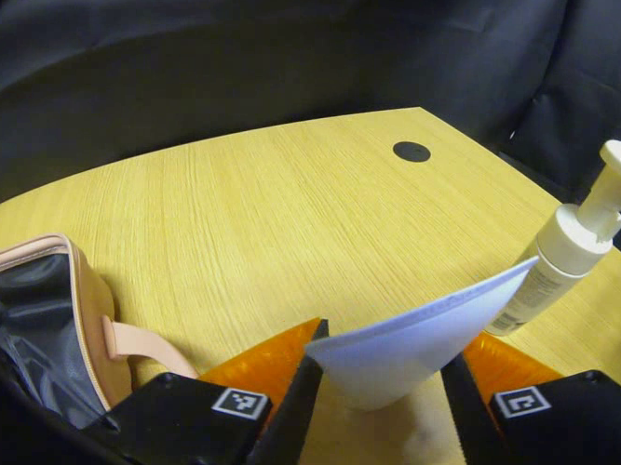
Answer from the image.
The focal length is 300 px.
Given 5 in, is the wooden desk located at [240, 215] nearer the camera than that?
no
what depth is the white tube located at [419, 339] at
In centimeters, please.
about 8.0 cm
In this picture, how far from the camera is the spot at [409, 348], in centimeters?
about 8.4 cm
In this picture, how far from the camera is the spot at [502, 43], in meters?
about 0.382 m
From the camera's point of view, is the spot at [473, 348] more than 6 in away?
no
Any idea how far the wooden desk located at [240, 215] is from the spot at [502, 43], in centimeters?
about 61.0 cm
